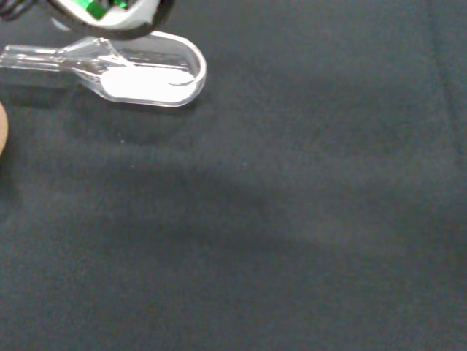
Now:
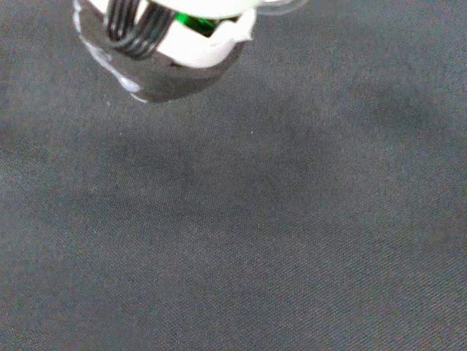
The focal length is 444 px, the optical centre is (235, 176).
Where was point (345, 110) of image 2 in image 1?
[326, 142]
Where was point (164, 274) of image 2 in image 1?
[171, 285]
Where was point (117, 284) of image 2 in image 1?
[131, 293]
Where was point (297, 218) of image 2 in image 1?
[284, 235]
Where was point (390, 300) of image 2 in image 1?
[364, 305]
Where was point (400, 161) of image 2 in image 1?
[374, 185]
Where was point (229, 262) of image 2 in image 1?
[226, 273]
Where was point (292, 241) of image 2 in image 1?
[280, 255]
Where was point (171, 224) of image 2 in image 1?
[177, 242]
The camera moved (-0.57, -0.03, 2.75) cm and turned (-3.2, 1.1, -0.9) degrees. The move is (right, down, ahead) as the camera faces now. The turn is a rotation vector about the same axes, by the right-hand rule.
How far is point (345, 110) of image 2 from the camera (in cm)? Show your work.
Match in image 1: (326, 142)
Lens distortion: small
With the camera's turn undone = (326, 142) rotated by (3.2, -1.1, 0.9) degrees = (318, 118)
Disparity in x = 318 − 345 = -27 px
Pixels from centre = 318 − 235 = 83 px
Depth = (focal length × move right − pixels from centre × move ahead) / disparity = (444 × (-0.57) − 83 × 2.75) / (-27) = (-253.08 − 228.25) / (-27) = -481.33 / (-27) = 17.8 cm
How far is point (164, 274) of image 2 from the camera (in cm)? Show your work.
Match in image 1: (171, 285)
Lens distortion: small
With the camera's turn undone = (171, 285) rotated by (3.2, -1.1, 0.9) degrees = (162, 258)
Disparity in y = 258 − 274 = -16 px
Pixels from centre = 258 − 176 = 82 px
Depth = (focal length × move down − pixels from centre × move ahead) / disparity = (444 × (-0.03) − 82 × 2.75) / (-16) = (-13.32 − 225.5) / (-16) = -238.82 / (-16) = 14.9 cm
